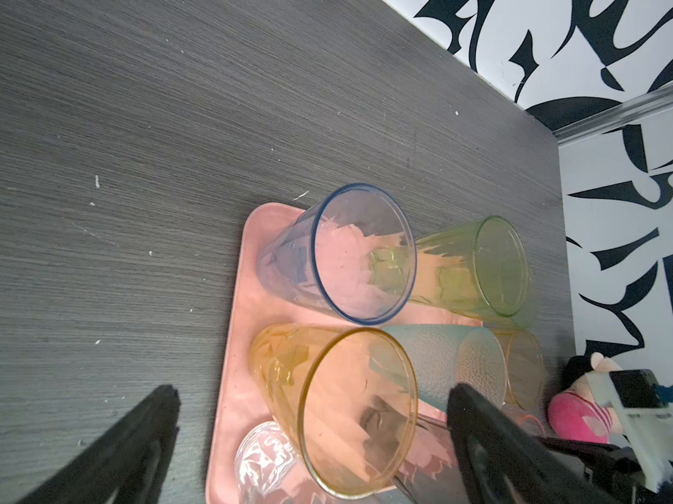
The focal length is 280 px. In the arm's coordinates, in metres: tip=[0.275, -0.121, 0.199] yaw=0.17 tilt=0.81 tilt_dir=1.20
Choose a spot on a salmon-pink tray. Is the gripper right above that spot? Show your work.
Salmon-pink tray: at (257, 310)
Spot straight below the gripper: (208, 340)
Gap right in the picture ≈ 0.044 m
Gap up in the picture ≈ 0.025 m
Picture right, in the arm's axes = (cos(yaw), sin(yaw)) = (cos(0.17), sin(0.17)) = (0.986, 0.169)
Picture up, in the arm's axes = (-sin(yaw), cos(yaw)) = (-0.169, 0.986)
Move = gap right * picture right + gap up * picture up = 0.044 * (0.986, 0.169) + 0.025 * (-0.169, 0.986) = (0.039, 0.032) m
New position = tip + move = (0.275, -0.121) + (0.039, 0.032) = (0.314, -0.089) m
Length of the move = sqrt(0.039^2 + 0.032^2) = 0.050 m
Lined up (within 0.02 m)? 0.050 >= 0.02, so no
